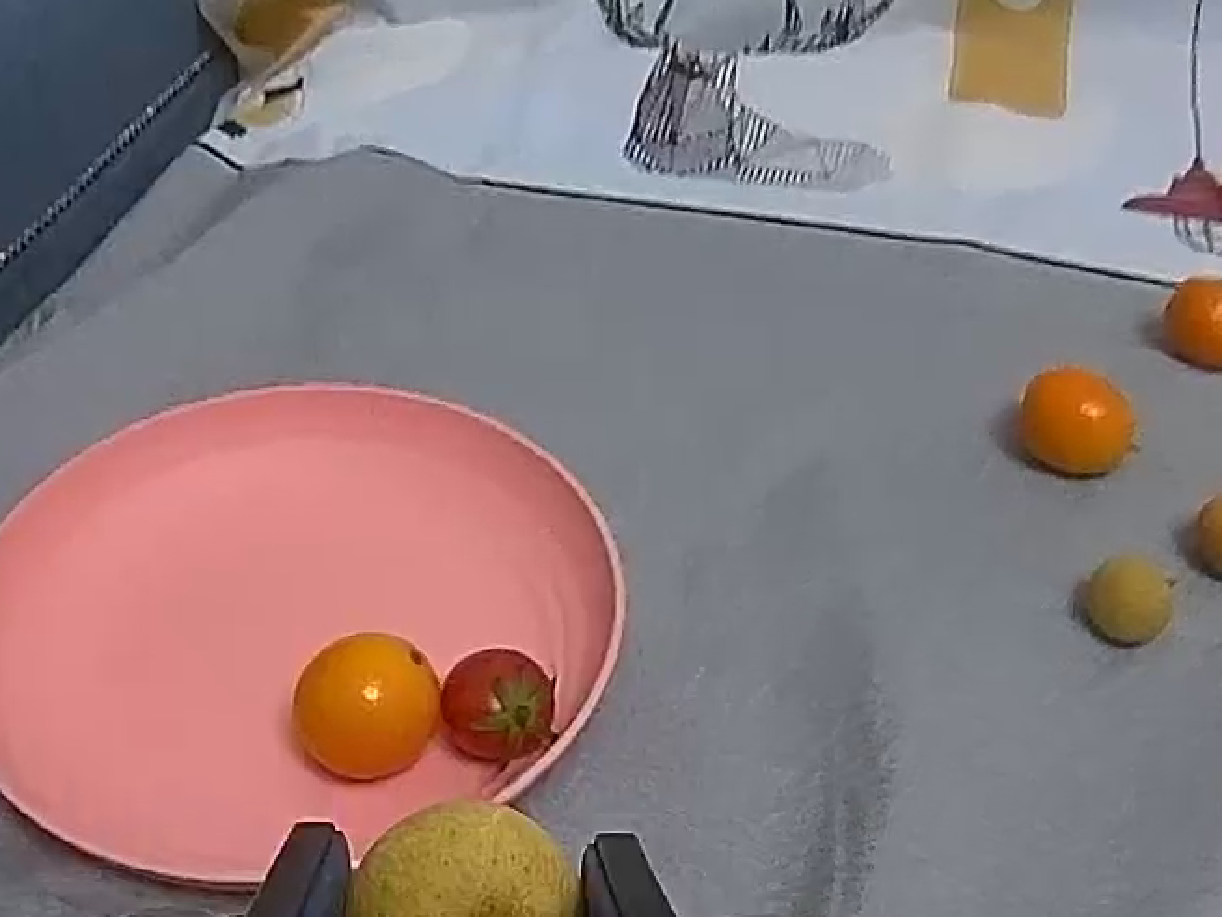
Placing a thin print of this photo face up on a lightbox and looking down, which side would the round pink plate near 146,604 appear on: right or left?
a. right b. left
b
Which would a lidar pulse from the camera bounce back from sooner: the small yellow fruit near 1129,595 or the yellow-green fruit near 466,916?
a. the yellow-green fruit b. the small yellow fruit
a
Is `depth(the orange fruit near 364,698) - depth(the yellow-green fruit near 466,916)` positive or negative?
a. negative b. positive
b
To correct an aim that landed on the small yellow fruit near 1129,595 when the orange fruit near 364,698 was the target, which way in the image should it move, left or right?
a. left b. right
a
